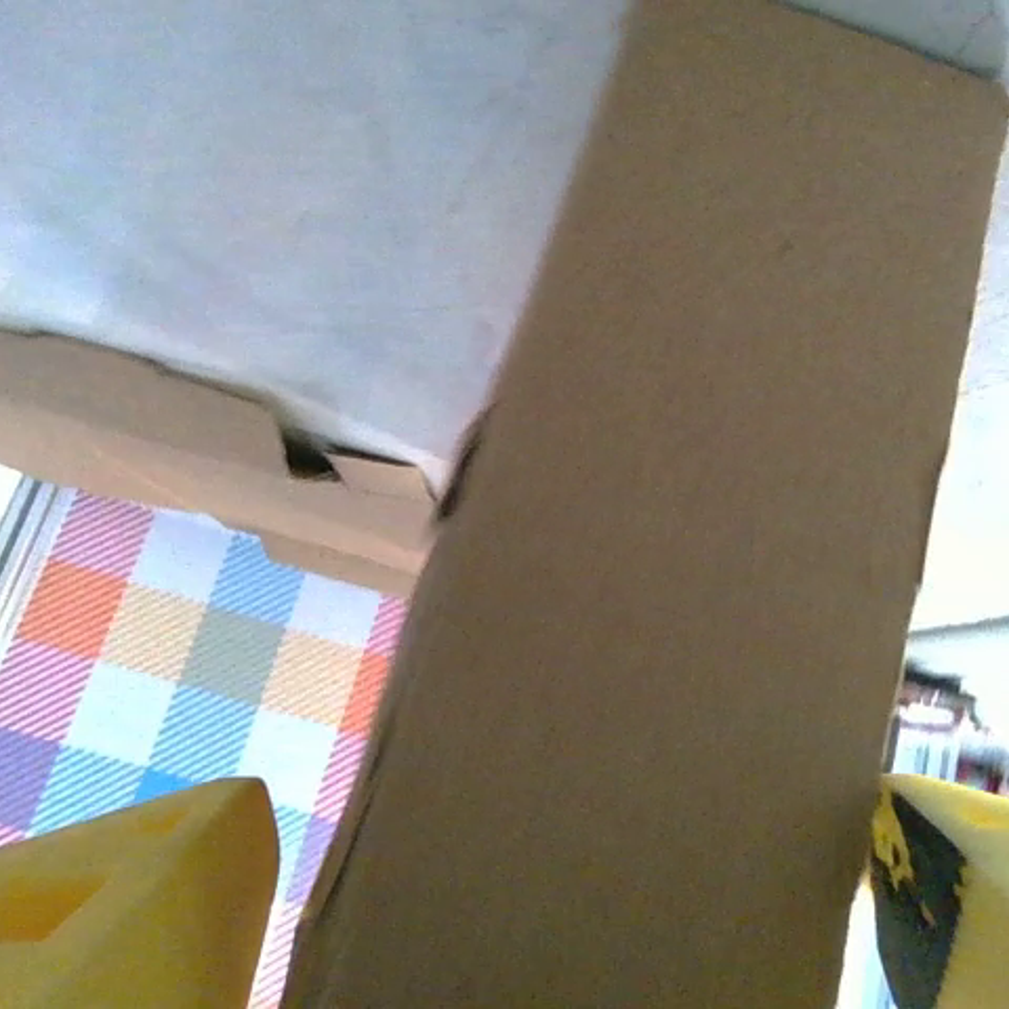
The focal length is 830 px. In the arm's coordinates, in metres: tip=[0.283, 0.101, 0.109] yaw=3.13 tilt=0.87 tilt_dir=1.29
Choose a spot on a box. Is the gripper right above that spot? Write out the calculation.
Box: at (612, 799)
Going straight down, the gripper lands at: (768, 91)
Offset right in the image ~ 0.004 m
Offset up in the image ~ 0.009 m, after correcting for the viewing angle (in raw pixels, the point is below the landing spot)
Image right, in the arm's axes = (cos(yaw), sin(yaw)) = (cos(3.13), sin(3.13)) = (-1.000, 0.012)
Image up, in the arm's axes = (-sin(yaw), cos(yaw)) = (-0.012, -1.000)
Move = offset right * image right + offset up * image up = 0.004 * (-1.000, 0.012) + 0.009 * (-0.012, -1.000) = (-0.004, -0.009) m
Target = tip + move = (0.283, 0.101) + (-0.004, -0.009) = (0.279, 0.092) m
Distance to move = sqrt((-0.004)**2 + (-0.009)**2) = 0.010 m
Lined up (within 0.02 m)? 0.010 < 0.02, so yes
